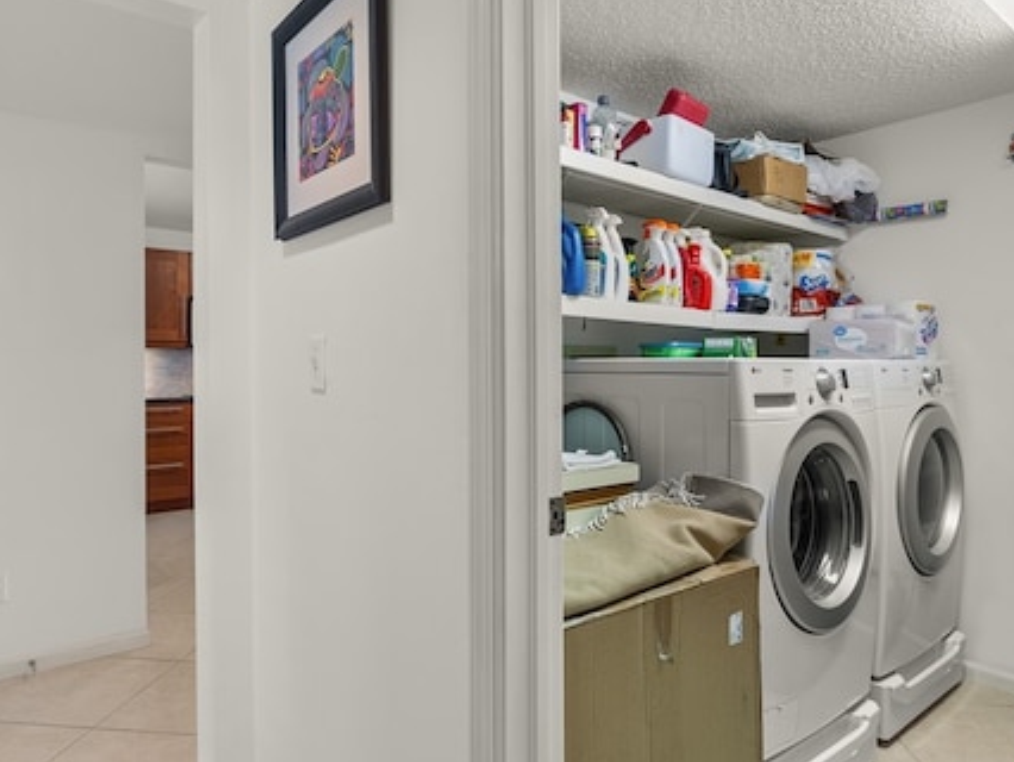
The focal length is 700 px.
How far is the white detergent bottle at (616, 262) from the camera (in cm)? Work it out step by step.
Edges: (614, 214), (619, 300)
True size ≈ 26.0 cm
Size in pixels = √((619 − 614)² + (300 − 214)²) = 86 px
Distance from the camera = focal length × true size ÷ size in pixels = 700 × 26.0 ÷ 86 = 211.6 cm
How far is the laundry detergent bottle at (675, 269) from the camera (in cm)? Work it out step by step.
Edges: (671, 223), (678, 307)
True size ≈ 27.1 cm
Size in pixels = √((678 − 671)² + (307 − 223)²) = 84 px
Distance from the camera = focal length × true size ÷ size in pixels = 700 × 27.1 ÷ 84 = 225.8 cm
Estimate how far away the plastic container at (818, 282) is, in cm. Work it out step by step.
Edges: (815, 249), (815, 316)
True size ≈ 26.5 cm
Size in pixels = 316 − 249 = 67 px
Distance from the camera = focal length × true size ÷ size in pixels = 700 × 26.5 ÷ 67 = 276.9 cm
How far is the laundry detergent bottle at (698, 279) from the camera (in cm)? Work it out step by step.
Edges: (692, 240), (695, 309)
True size ≈ 23.2 cm
Size in pixels = √((695 − 692)² + (309 − 240)²) = 69 px
Distance from the camera = focal length × true size ÷ size in pixels = 700 × 23.2 ÷ 69 = 235.4 cm
